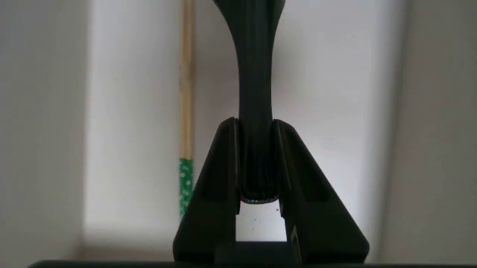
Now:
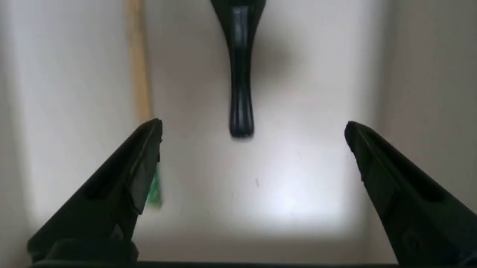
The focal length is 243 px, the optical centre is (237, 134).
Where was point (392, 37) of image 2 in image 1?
[398, 89]
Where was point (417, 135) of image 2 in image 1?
[418, 173]
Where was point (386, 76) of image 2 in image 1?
[393, 120]
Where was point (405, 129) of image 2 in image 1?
[408, 167]
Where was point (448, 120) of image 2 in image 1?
[440, 162]
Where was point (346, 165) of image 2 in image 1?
[358, 195]
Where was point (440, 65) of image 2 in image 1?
[434, 117]
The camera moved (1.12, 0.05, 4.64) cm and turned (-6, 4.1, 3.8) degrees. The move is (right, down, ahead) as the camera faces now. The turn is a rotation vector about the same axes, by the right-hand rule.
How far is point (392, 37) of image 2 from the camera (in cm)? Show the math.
In image 1: (398, 89)
Lens distortion: small
With the camera's turn undone = (398, 89) rotated by (6, -4.1, -3.8) degrees = (374, 55)
Parallax in x = 374 - 392 = -18 px
Pixels from centre = 374 - 237 = 137 px
Depth = (focal length * move right - pixels from centre * move ahead) / parallax = (243 * 1.12 - 137 * 4.64) / (-18) = (272.16 - 635.68) / (-18) = -363.52 / (-18) = 20.2 cm
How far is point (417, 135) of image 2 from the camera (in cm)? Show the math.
In image 1: (418, 173)
Lens distortion: small
With the camera's turn undone = (418, 173) rotated by (6, -4.1, -3.8) degrees = (392, 135)
Parallax in x = 392 - 417 = -25 px
Pixels from centre = 392 - 237 = 155 px
Depth = (focal length * move right - pixels from centre * move ahead) / parallax = (243 * 1.12 - 155 * 4.64) / (-25) = (272.16 - 719.2) / (-25) = -447.04 / (-25) = 17.9 cm
